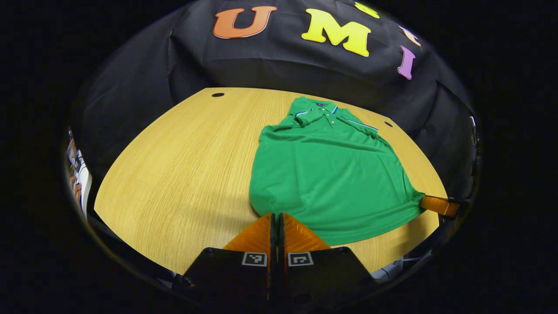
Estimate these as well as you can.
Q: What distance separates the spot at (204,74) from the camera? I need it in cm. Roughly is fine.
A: That's 49 centimeters.
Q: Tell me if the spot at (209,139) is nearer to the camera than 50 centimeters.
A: Yes
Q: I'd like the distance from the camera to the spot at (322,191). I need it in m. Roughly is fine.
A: Its depth is about 0.20 meters.
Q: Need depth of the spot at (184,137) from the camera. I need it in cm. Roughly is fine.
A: Depth: 26 centimeters.
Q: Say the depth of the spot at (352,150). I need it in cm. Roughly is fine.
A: 28 centimeters, roughly.
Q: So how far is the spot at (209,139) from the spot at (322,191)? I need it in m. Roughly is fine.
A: My estimate is 0.24 meters.
